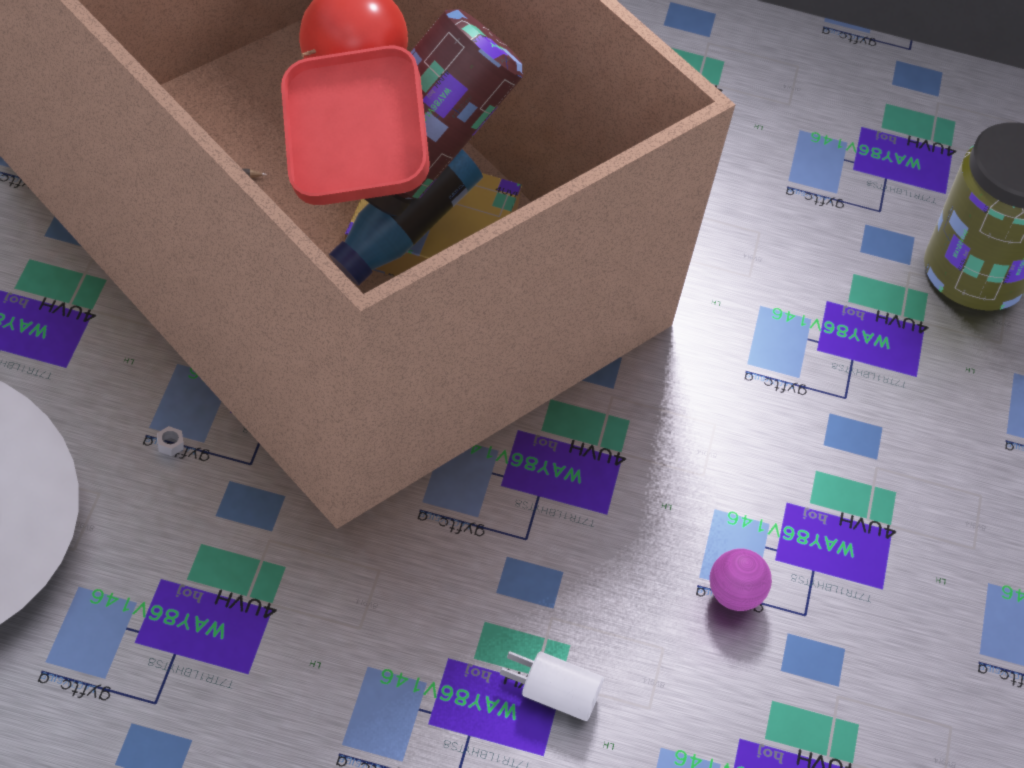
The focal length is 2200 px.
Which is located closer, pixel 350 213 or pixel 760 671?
pixel 760 671

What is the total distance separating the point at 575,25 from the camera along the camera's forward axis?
4.817ft

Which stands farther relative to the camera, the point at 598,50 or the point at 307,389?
the point at 598,50

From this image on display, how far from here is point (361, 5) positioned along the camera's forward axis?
1430mm

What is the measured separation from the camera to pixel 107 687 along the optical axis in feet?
4.36

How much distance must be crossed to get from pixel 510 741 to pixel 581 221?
32.1 centimetres

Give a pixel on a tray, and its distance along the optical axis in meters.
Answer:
[354, 125], 1.410 meters

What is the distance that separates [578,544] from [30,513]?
0.35 meters

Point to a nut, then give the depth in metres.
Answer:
(172,435), 1.444 metres

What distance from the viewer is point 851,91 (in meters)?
1.73

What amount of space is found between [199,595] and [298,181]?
10.59 inches

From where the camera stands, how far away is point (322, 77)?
1.43m

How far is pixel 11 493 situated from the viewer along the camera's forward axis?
4.584ft

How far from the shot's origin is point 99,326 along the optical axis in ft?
4.91

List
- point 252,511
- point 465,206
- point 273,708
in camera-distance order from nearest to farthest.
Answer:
point 273,708, point 252,511, point 465,206

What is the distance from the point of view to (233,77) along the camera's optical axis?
165.4 centimetres

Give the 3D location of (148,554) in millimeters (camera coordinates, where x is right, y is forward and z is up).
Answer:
(-230, 1390, -108)

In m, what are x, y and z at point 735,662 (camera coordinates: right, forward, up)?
(0.142, 1.395, -0.176)

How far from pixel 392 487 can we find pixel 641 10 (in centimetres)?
52.4
